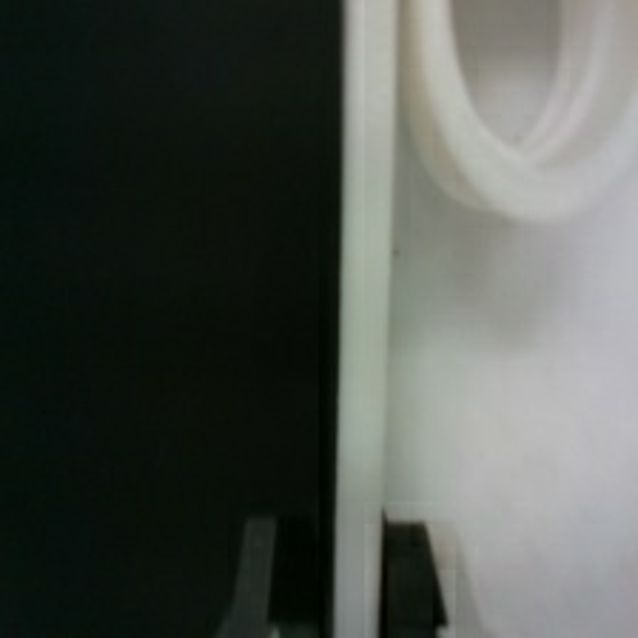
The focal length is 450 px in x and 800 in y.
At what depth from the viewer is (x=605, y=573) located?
0.098 metres

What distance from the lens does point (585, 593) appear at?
0.326 feet
